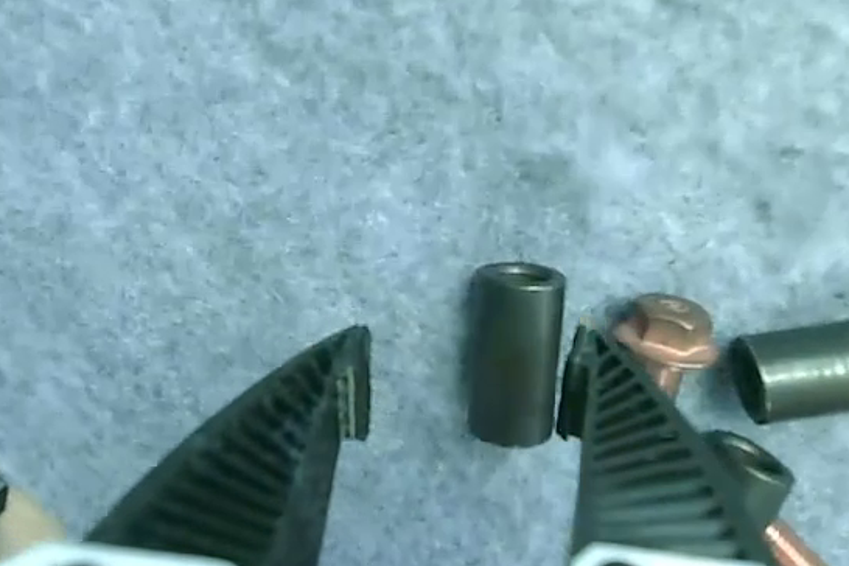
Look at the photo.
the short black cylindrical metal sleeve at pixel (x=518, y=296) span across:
18 mm.
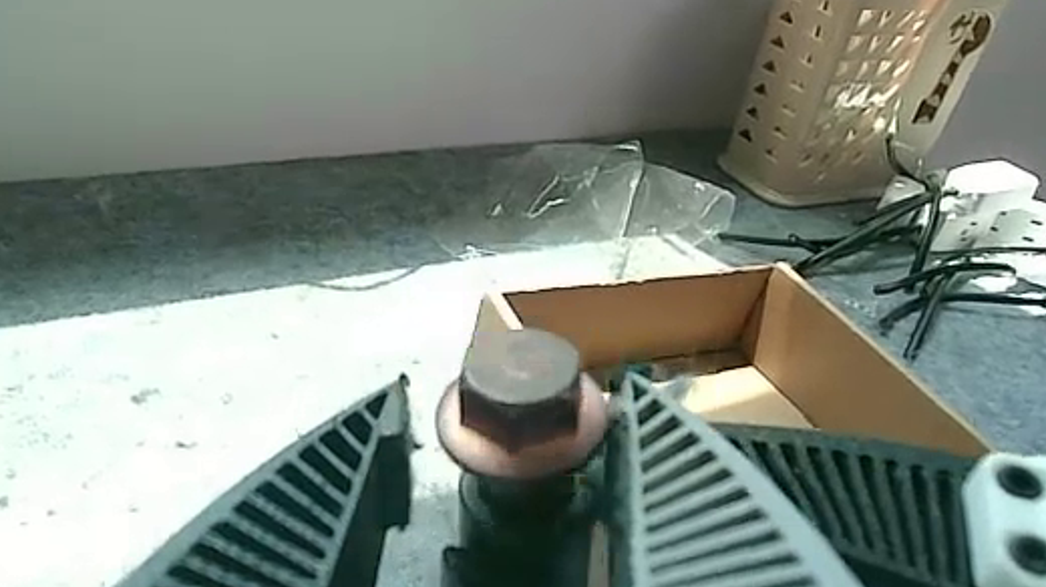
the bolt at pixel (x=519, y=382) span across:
16 mm.
